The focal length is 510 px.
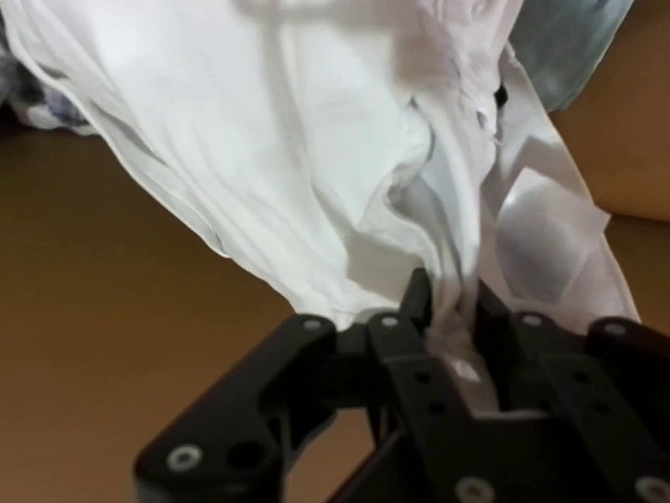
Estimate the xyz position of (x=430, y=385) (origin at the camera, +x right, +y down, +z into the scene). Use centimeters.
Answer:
(1.8, 2.5, 9.6)

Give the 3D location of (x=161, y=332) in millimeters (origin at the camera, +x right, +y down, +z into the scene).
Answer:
(-144, 67, 430)

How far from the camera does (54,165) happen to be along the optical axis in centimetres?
47.9

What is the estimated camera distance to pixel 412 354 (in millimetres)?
111

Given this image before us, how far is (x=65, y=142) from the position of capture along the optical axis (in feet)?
1.617

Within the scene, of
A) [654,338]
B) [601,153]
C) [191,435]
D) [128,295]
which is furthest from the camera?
[601,153]

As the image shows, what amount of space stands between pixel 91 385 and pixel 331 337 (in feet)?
1.115

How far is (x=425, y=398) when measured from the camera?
0.302 ft

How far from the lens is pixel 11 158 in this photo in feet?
1.540

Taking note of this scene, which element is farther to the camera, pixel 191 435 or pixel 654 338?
pixel 654 338

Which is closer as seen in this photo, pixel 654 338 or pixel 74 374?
pixel 654 338

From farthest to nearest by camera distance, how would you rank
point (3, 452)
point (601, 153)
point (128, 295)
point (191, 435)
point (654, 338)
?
point (601, 153), point (128, 295), point (3, 452), point (654, 338), point (191, 435)

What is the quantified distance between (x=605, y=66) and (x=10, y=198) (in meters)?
0.571

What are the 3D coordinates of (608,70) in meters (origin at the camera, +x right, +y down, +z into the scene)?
(0.275, -0.183, 0.509)

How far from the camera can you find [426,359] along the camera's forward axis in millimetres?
104

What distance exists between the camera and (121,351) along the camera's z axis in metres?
0.414

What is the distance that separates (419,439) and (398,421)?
0.033 ft

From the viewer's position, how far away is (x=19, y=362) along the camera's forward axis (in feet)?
1.282

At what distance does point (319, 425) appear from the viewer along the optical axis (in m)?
0.123

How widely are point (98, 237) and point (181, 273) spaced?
0.077 meters

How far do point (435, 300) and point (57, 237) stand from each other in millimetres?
401

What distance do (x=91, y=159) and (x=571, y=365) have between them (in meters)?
0.492

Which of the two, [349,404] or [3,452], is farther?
[3,452]
